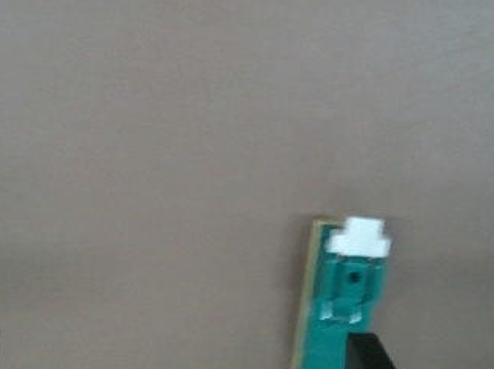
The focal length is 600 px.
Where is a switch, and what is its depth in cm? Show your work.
Location: (342, 302)
Opposite edges: (300, 295), (372, 308)
Apparent span = sqrt((372 - 300)**2 + (308 - 295)**2) = 73 px
Real span ~ 5.4 cm
Depth = focal length * real span / apparent span = 600 * 5.4 / 73 = 44.4 cm
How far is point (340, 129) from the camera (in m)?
0.454
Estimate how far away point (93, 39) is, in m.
0.442
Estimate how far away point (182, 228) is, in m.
0.455
